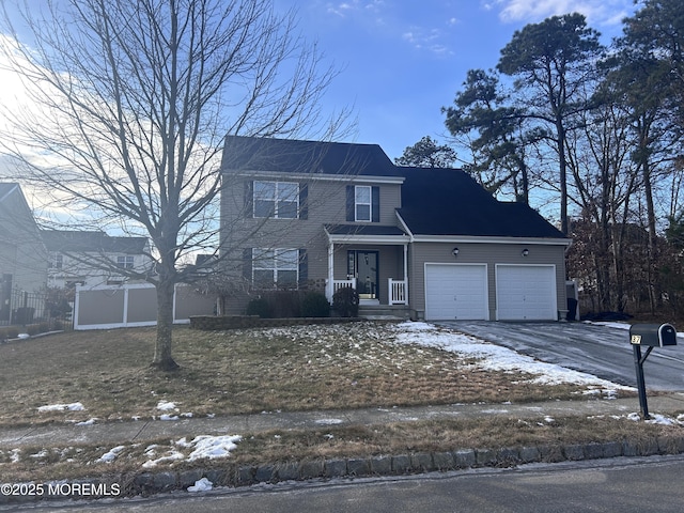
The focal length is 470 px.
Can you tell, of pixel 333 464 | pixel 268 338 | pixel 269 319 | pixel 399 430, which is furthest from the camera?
pixel 269 319

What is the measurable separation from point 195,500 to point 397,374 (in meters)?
5.20

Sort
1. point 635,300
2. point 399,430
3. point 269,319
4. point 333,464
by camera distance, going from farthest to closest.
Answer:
point 635,300 > point 269,319 > point 399,430 > point 333,464

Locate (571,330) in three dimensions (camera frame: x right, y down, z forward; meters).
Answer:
(7.22, 2.34, 14.94)

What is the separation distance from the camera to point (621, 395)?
7438 mm

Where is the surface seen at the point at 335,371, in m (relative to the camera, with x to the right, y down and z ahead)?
(-0.13, 2.18, 9.02)

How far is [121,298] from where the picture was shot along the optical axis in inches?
709

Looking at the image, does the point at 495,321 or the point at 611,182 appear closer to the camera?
the point at 495,321

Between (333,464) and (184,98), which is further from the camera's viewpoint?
(184,98)

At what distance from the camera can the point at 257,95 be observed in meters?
8.59

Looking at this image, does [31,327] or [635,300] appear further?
[635,300]

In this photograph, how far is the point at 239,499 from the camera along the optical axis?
4082 mm

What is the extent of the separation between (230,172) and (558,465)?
22.2ft

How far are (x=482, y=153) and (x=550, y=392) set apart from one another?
21439mm

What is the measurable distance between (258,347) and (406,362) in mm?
3828

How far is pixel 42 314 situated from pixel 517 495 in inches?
948

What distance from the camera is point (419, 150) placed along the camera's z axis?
34.7 metres

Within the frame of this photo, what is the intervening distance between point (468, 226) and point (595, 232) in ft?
27.6

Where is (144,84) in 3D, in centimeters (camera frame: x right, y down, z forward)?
(-343, -298, 826)

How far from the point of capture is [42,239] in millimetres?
7926

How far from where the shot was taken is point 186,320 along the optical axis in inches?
712

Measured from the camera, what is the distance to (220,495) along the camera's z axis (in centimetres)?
418

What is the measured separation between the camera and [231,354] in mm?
10945
